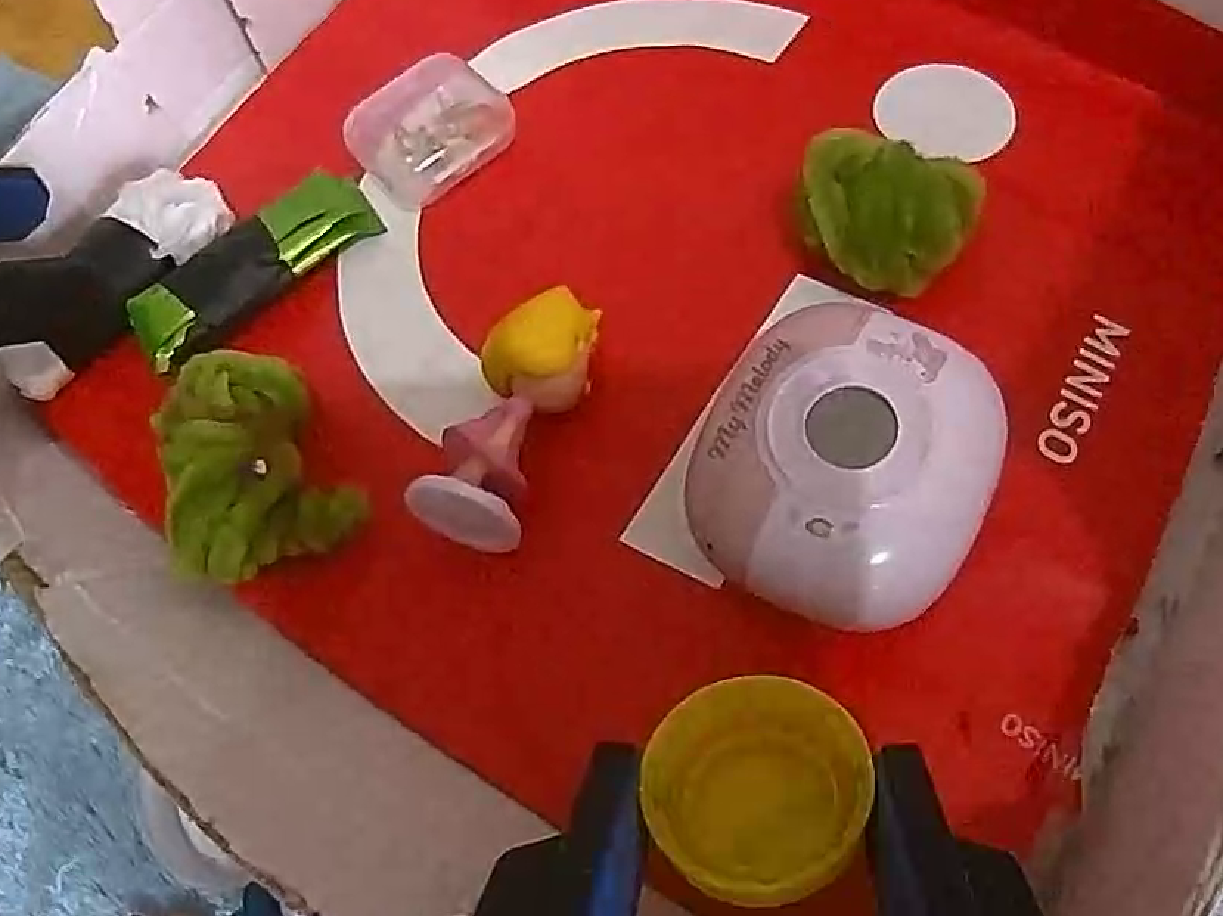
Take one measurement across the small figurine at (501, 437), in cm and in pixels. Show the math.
Real span: about 4.8 cm
Endpoints: (451, 538), (573, 294)
Span in pixels = sqrt((573 - 451)^2 + (538 - 294)^2) = 273 px
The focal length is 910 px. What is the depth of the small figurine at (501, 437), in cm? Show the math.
Distance = focal length * real span / span in pixels = 910 * 4.8 / 273 = 16.0 cm
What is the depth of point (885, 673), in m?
0.15
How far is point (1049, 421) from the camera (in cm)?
15.8
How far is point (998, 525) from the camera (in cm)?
15.3
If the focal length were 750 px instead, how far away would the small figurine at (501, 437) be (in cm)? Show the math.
Distance = focal length * real span / span in pixels = 750 * 4.8 / 273 = 13.2 cm
